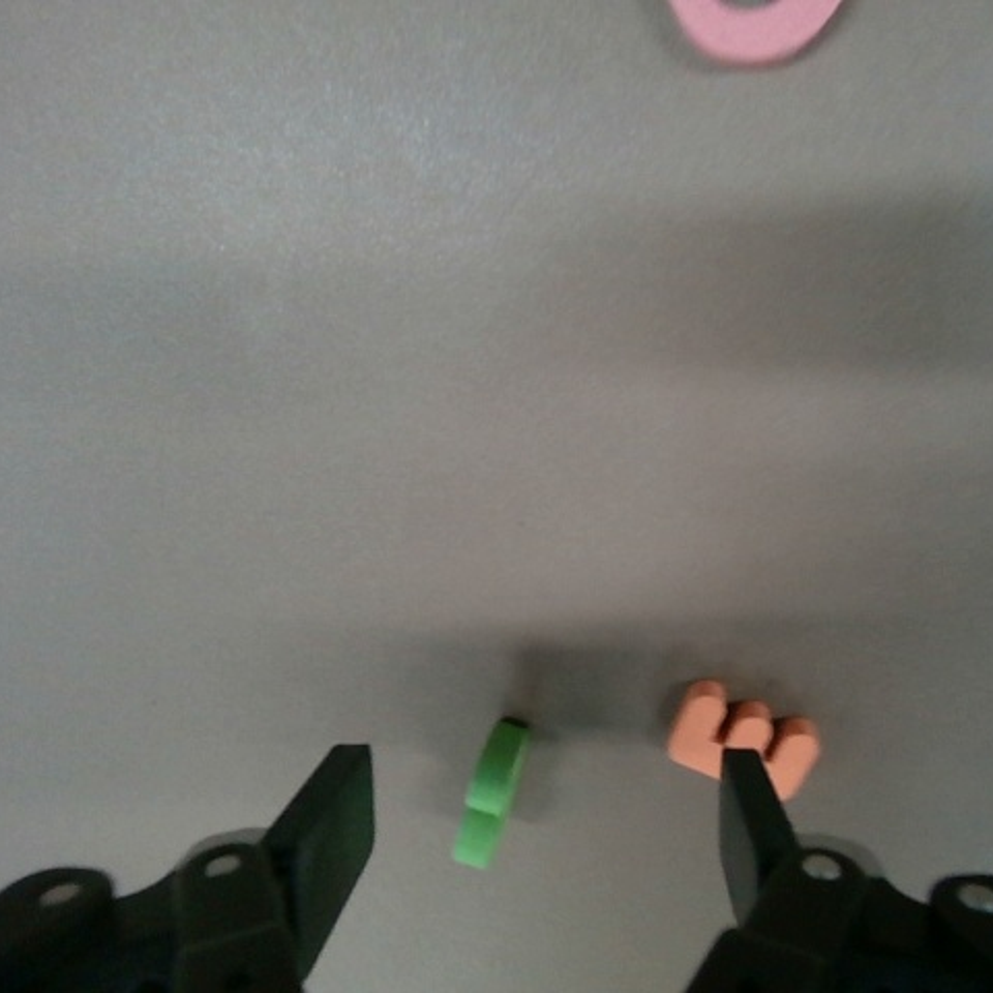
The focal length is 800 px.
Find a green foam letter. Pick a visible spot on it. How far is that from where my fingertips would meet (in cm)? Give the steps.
Where the fingertips would meet: at (543, 808), depth ≈ 16.4 cm
Green foam letter: at (489, 791), depth ≈ 18.5 cm
Ahead = object depth - fingertip depth = 18.5 - 16.4 = 2.1 cm
Right of the fingertips ≈ -1.4 cm
Down from the fingertips ≈ 0.4 cm
Total distance = √(ahead² + right² + down²) = √(2.1² + (-1.4)² + 0.4²) = 2.6 cm
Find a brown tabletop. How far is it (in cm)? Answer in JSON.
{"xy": [547, 414], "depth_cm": 17.4}
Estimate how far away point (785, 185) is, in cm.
15.3
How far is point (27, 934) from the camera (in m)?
0.10
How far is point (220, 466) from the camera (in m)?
0.19
